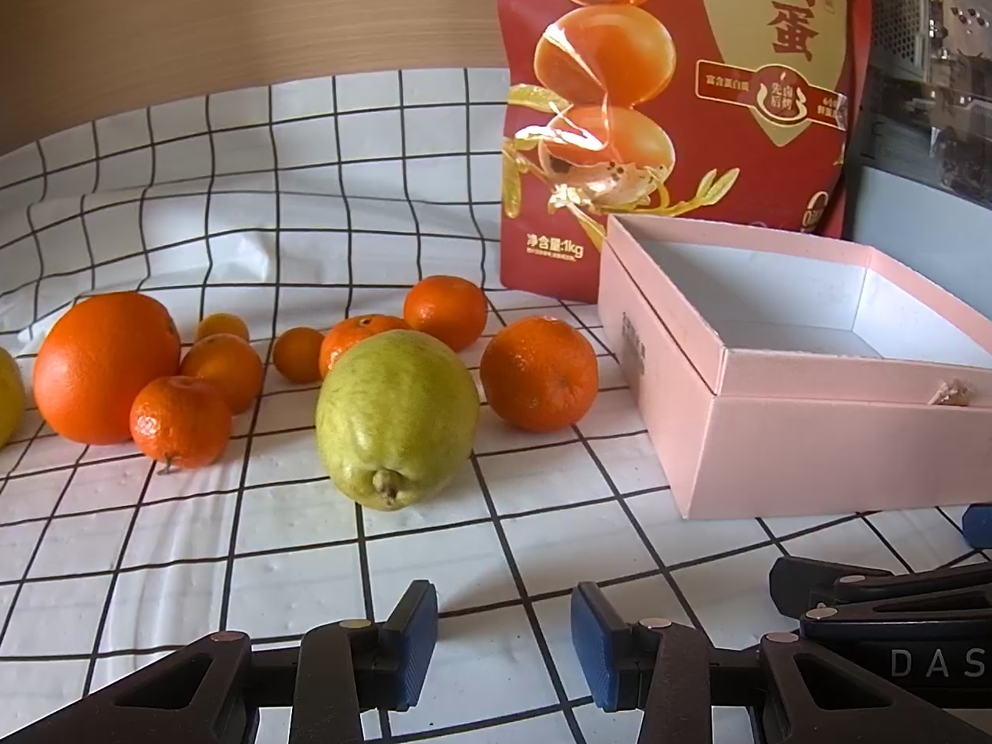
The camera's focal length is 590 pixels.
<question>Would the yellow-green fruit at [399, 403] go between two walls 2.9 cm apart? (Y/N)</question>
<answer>N</answer>
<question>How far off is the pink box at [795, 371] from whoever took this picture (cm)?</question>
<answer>17.2 cm</answer>
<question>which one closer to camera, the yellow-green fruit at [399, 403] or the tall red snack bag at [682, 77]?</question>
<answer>the yellow-green fruit</answer>
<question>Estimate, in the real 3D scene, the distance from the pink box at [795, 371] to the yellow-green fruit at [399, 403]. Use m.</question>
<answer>0.128 m</answer>
